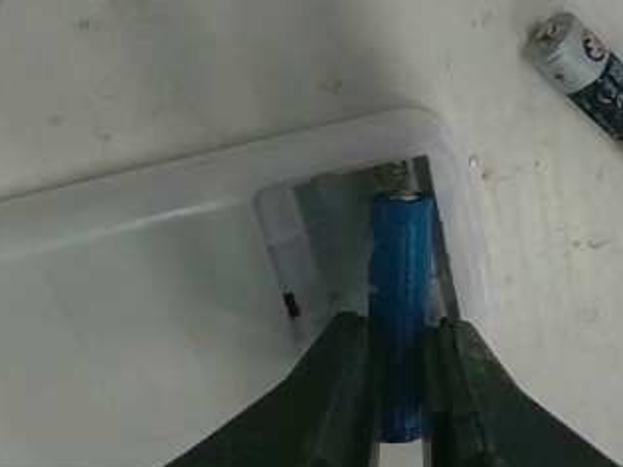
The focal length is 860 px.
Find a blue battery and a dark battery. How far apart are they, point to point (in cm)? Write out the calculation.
Blue battery: at (400, 212), depth ≈ 13.6 cm
Dark battery: at (586, 72), depth ≈ 13.8 cm
Offset in the image plane ≈ 3.7 cm
Depth offset = 13.8 - 13.6 = 0.2 cm
Distance = √(offset in the image plane² + depth offset²) = √(3.7² + 0.2²) = 3.7 cm
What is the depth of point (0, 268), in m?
0.135
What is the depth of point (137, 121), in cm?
14.2
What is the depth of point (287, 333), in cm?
14.9
